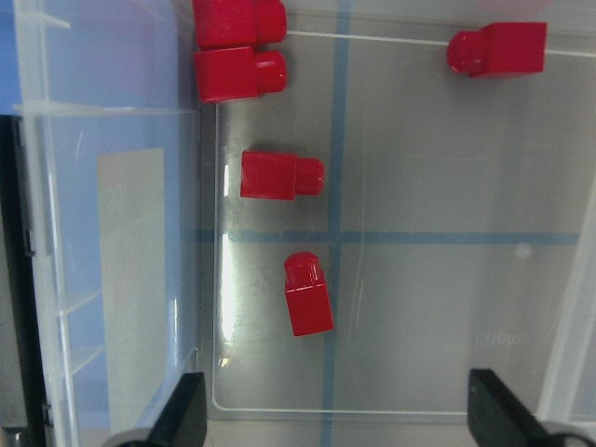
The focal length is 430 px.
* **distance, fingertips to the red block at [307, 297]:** 6 in
